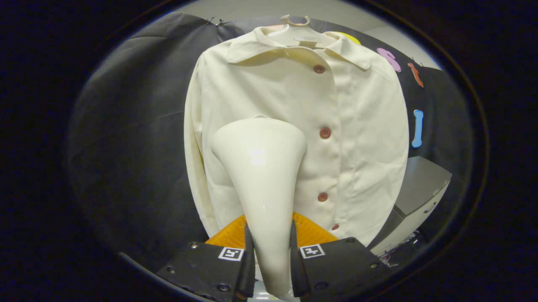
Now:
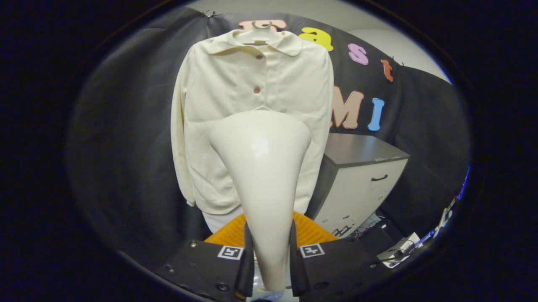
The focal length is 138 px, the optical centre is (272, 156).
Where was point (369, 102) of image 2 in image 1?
[411, 116]
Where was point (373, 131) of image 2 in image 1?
[416, 148]
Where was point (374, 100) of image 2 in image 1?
[415, 112]
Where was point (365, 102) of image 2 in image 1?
[408, 116]
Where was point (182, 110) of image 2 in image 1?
[202, 162]
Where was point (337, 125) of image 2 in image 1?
hidden
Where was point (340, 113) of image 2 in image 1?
hidden
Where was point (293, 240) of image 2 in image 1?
on the gripper
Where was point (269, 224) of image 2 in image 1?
moved
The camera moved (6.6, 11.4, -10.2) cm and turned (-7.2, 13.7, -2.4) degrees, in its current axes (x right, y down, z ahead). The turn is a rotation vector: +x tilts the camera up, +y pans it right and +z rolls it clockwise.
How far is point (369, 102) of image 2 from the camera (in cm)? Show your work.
Match in image 1: (411, 116)
Lens distortion: too large to triangulate
Depth: about 72.9 cm
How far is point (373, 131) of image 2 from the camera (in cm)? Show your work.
Match in image 1: (416, 148)
Lens distortion: too large to triangulate
Depth: about 85.4 cm
